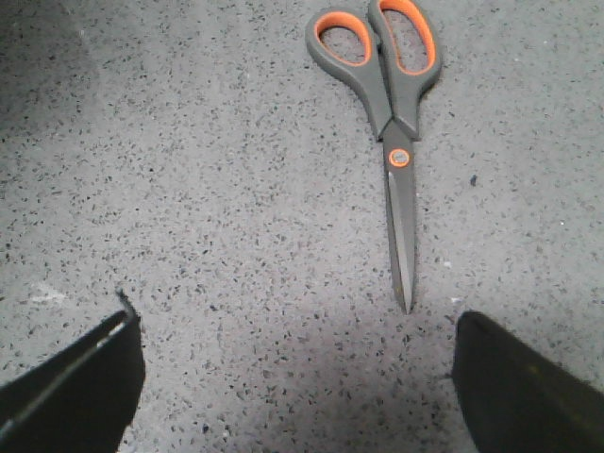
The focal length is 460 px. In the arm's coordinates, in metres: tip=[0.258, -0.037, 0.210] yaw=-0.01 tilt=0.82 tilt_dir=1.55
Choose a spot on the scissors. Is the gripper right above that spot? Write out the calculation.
Scissors: pixel (391, 93)
Spot straight below the gripper: (308, 387)
Gap right in the picture ≈ 0.052 m
Gap up in the picture ≈ 0.155 m
Picture right, in the arm's axes = (cos(yaw), sin(yaw)) = (cos(-0.01), sin(-0.01)) = (1.000, -0.010)
Picture up, in the arm's axes = (-sin(yaw), cos(yaw)) = (0.010, 1.000)
Move = gap right × picture right + gap up × picture up = 0.052 × (1.000, -0.010) + 0.155 × (0.010, 1.000) = (0.054, 0.154) m
New position = tip + move = (0.258, -0.037) + (0.054, 0.154) = (0.312, 0.117) m
Length of the move = √(0.054² + 0.154²) = 0.163 m
Lined up (within 0.02 m)? 0.163 ≥ 0.02, so no
